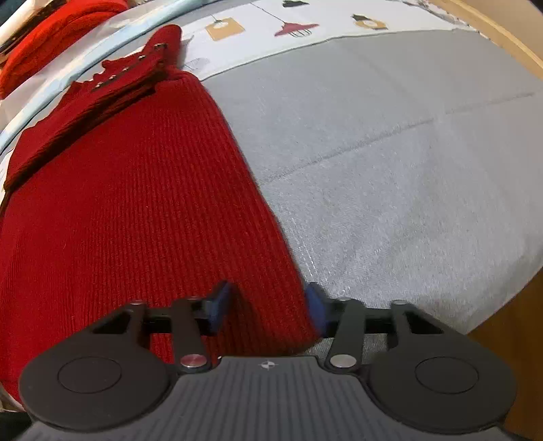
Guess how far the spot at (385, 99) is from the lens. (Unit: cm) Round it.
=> Approximately 22 centimeters
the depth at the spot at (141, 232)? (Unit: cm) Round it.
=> Approximately 20 centimeters
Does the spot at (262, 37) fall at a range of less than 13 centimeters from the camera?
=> No
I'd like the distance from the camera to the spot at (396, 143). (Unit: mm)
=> Approximately 198 millimeters
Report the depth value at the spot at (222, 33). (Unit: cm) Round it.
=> Approximately 35 centimeters
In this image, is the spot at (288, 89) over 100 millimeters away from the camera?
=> Yes
